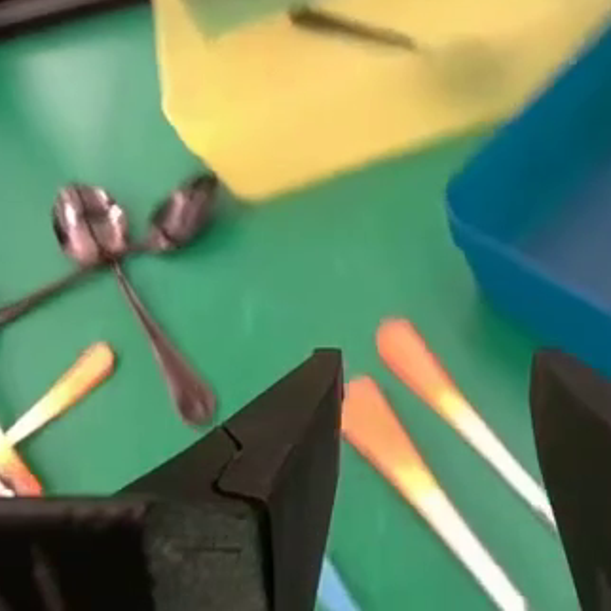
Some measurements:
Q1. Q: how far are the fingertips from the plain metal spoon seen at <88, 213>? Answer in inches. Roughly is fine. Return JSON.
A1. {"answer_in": 11}

